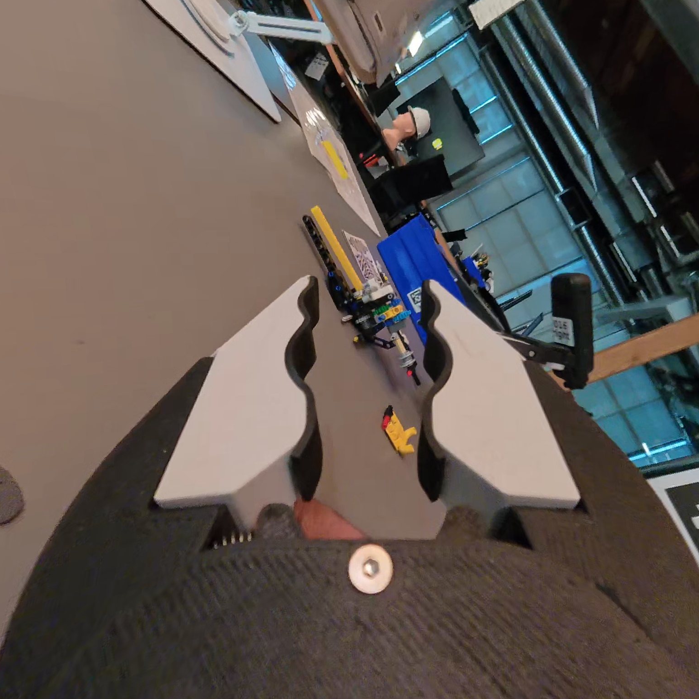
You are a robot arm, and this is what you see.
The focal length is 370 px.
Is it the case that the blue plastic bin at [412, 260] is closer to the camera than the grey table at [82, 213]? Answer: No
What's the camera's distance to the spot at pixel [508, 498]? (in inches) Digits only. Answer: 2.5
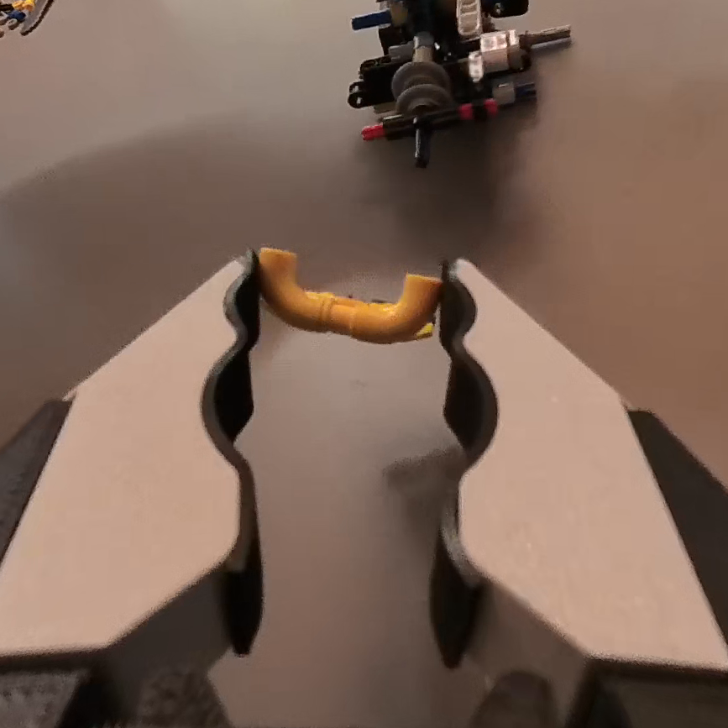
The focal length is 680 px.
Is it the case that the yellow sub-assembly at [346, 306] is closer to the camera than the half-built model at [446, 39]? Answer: Yes
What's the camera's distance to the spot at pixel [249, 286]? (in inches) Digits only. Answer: 4.8
